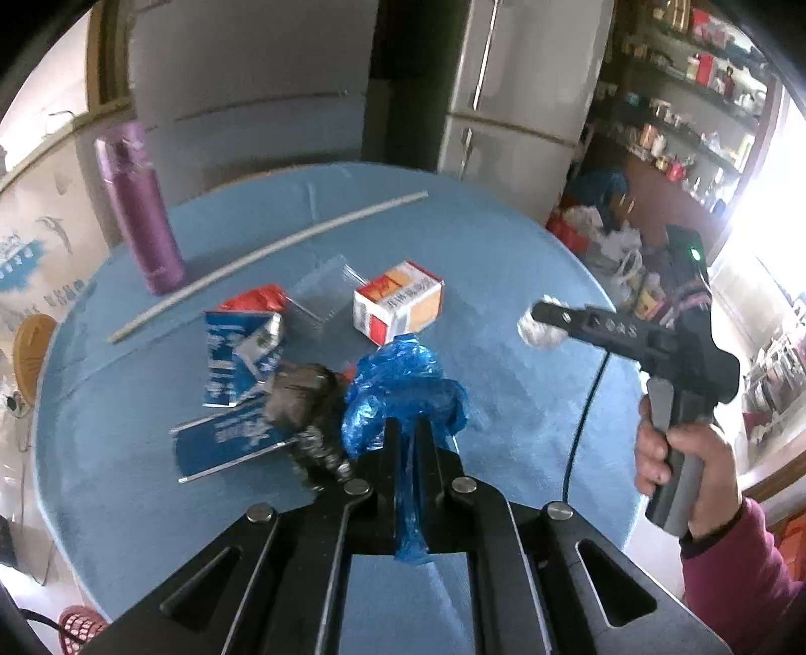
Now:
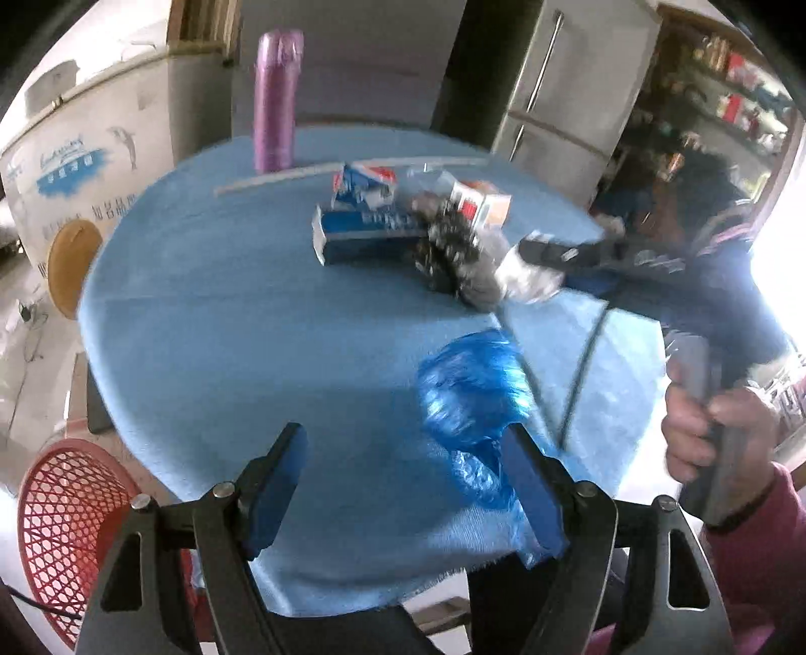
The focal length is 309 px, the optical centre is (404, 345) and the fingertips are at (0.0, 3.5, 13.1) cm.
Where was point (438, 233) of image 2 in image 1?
[313, 438]
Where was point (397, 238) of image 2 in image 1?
[264, 455]
